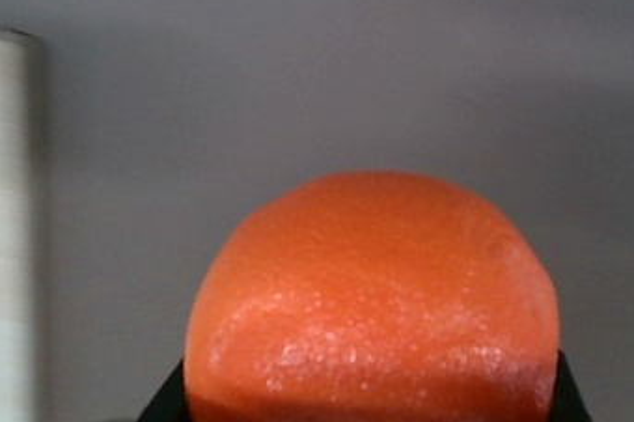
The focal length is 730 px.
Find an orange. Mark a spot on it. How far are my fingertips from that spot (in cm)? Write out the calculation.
Where the fingertips would meet: at (376, 404), depth ≈ 16.4 cm
Orange: at (372, 346), depth ≈ 11.4 cm
Ahead = object depth - fingertip depth = 11.4 - 16.4 = -5.0 cm
Right of the fingertips ≈ 0.2 cm
Down from the fingertips ≈ -2.8 cm
Distance = sqrt(ahead^2 + right^2 + down^2) = sqrt((-5.0)^2 + 0.2^2 + (-2.8)^2) = 5.7 cm
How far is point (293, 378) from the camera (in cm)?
11.5
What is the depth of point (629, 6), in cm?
33.9
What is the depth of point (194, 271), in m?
0.373
